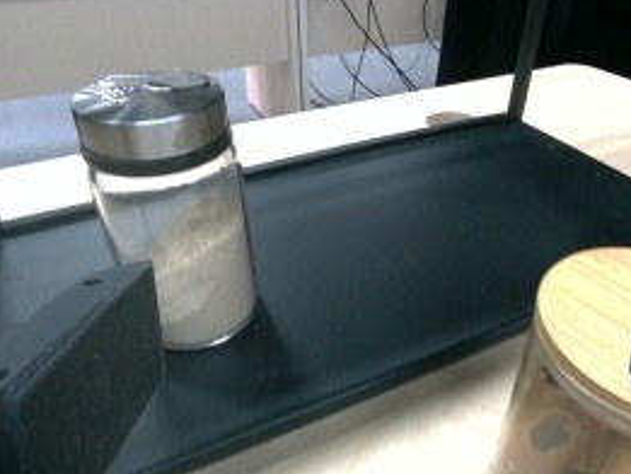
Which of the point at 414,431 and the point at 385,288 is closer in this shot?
the point at 414,431

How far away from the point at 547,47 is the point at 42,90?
132.0cm

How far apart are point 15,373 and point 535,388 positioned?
0.404 feet

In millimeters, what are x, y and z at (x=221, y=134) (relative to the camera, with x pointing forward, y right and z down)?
(207, -36, -40)

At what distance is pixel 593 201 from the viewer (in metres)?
0.336

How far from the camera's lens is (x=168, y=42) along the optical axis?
146.3 cm

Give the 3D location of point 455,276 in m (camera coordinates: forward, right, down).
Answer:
(0.276, 0.075, 0.021)

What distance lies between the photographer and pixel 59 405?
0.067 m

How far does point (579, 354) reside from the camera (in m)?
0.126

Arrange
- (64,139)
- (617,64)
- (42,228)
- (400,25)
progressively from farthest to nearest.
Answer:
(64,139) → (400,25) → (617,64) → (42,228)

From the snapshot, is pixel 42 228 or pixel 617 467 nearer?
pixel 617 467

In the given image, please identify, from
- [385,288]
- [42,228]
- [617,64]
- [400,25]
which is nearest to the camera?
[385,288]

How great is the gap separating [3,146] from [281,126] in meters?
1.746

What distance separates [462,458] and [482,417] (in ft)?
0.074

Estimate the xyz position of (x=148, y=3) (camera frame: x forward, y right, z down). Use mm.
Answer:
(1402, -430, -607)

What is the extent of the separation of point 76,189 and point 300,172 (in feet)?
0.537

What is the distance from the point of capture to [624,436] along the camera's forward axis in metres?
0.122

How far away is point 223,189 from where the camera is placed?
0.221 meters

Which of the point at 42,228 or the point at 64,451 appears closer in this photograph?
the point at 64,451

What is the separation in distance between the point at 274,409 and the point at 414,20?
4.998 feet

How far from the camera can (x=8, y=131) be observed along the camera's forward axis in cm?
197.7

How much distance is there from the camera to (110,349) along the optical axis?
0.262ft

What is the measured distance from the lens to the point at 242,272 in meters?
0.248
